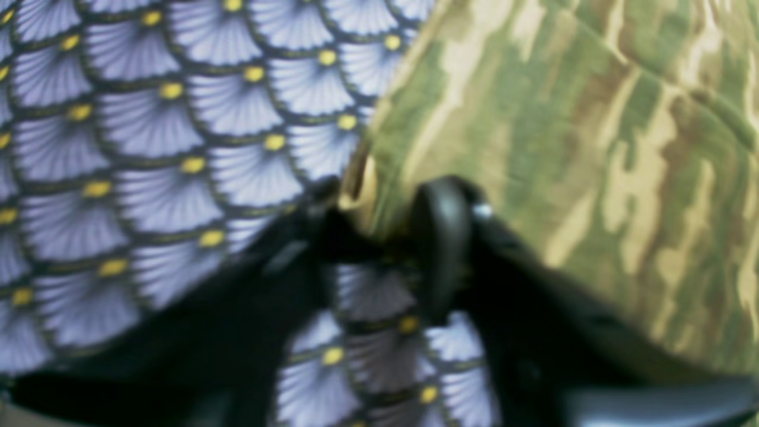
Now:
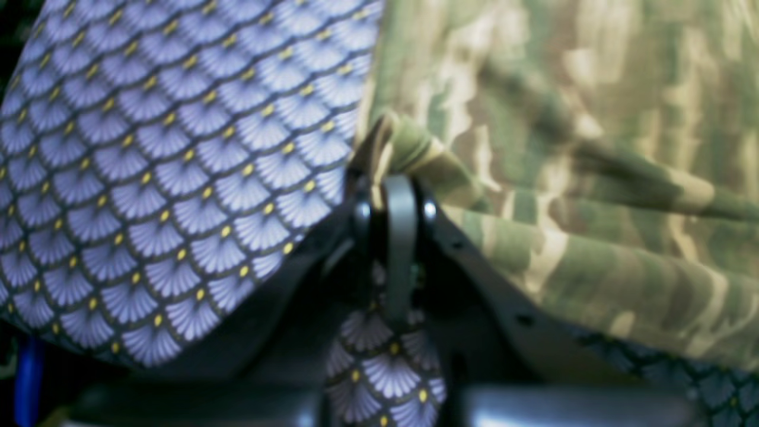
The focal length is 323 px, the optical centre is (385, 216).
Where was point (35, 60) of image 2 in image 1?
out of view
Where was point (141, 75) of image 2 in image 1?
out of view
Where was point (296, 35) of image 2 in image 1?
out of view
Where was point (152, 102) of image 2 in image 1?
out of view
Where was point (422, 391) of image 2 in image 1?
out of view
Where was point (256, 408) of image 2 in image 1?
on the gripper
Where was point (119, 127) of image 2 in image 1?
out of view
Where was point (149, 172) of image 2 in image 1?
out of view
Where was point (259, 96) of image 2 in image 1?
out of view
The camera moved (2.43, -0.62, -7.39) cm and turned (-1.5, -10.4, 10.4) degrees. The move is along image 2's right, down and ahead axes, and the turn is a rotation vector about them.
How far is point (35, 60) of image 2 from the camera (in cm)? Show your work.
Match in image 1: out of view, so can't triangulate
Depth by eye ~ 20.4 cm
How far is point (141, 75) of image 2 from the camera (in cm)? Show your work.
Match in image 1: out of view, so can't triangulate
Depth by eye ~ 20.6 cm
